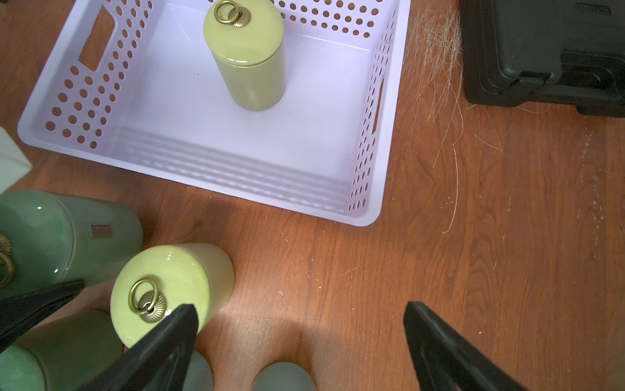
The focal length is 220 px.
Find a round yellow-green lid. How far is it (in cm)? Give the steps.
Pixel: (244, 45)
Endpoints: (204, 33), (283, 33)
Size in the image = 283 − 204 = 79 px
Physical size ≈ 7.6 cm
Distance from the camera = focal length × physical size ÷ size in the image = 220 × 7.6 ÷ 79 = 21.2 cm
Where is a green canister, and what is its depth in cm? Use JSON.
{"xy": [244, 26], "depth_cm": 21.3}
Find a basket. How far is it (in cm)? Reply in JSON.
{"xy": [148, 114], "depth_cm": 28.4}
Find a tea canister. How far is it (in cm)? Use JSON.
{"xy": [170, 276], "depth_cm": 17.1}
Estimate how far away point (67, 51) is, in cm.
21.6
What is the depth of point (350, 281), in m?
0.26
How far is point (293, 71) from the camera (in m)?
0.30
